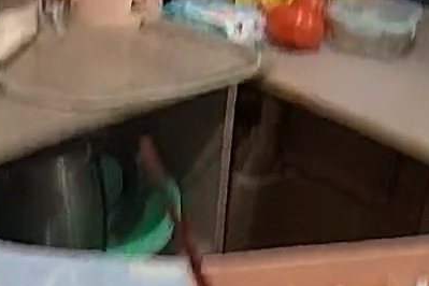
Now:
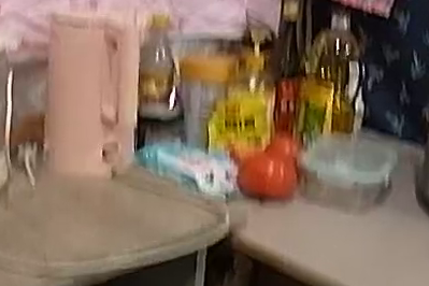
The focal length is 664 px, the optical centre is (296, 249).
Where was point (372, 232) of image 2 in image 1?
[400, 79]
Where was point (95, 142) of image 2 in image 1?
out of view
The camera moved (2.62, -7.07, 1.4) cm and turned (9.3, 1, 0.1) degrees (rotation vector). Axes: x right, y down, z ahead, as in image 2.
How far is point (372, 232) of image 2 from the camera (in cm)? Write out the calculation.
Same point in image 1: (400, 79)
Lens distortion: too large to triangulate
Depth ≈ 99.8 cm
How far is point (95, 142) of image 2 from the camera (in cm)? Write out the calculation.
Same point in image 1: out of view, so can't triangulate
Depth ≈ 96.2 cm
